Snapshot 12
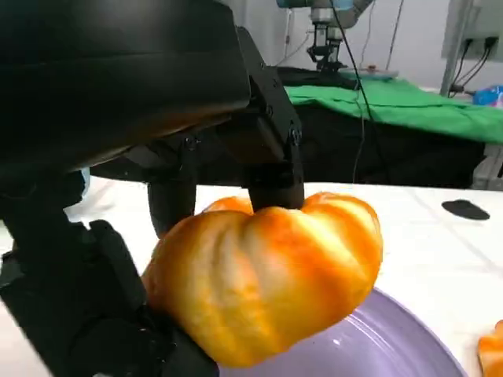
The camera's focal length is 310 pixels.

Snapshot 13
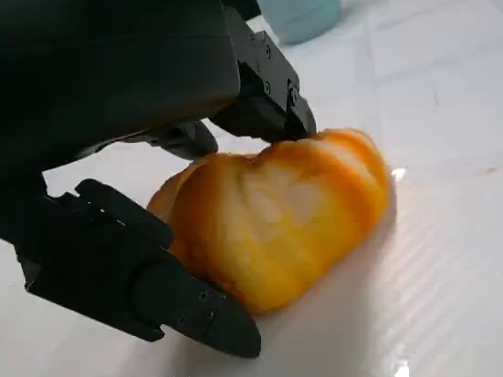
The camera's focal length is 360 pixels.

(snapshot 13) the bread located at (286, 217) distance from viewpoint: 12.5 centimeters
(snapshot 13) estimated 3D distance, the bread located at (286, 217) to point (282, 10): 28.7 centimeters
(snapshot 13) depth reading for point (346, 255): 14.6 centimeters
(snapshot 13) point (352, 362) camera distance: 11.4 centimeters
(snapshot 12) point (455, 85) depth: 114.6 centimeters
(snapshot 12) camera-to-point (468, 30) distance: 106.9 centimeters
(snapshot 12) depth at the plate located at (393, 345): 20.7 centimeters
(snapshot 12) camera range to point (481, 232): 40.1 centimeters
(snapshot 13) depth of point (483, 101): 18.3 centimeters
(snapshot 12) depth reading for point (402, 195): 49.7 centimeters
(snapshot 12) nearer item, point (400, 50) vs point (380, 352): Point (380, 352)
